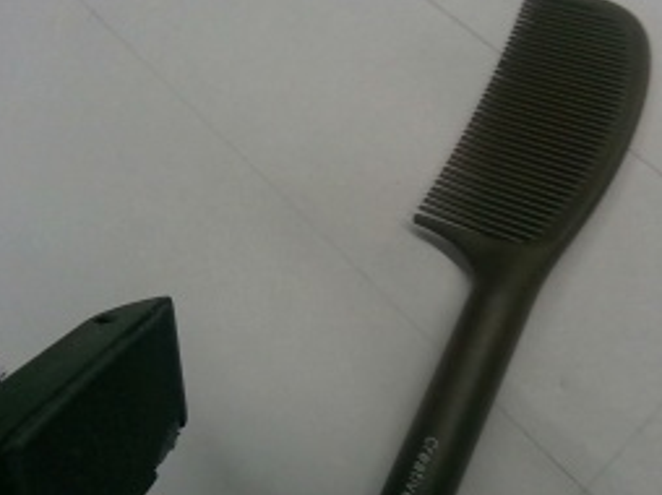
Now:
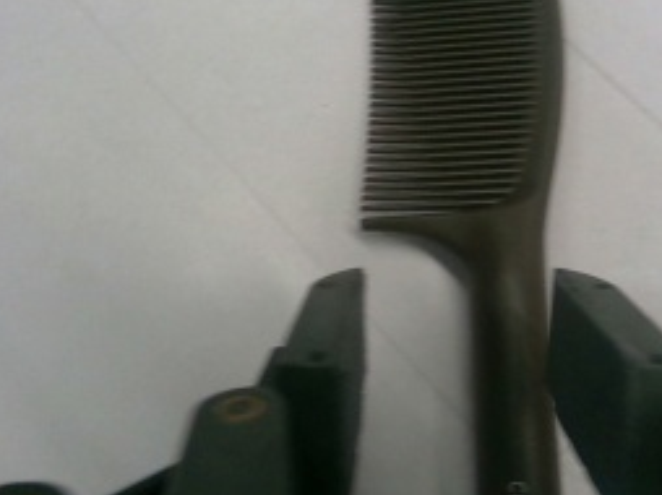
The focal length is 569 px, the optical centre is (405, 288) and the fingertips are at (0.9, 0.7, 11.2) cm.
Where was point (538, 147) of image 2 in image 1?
[570, 213]
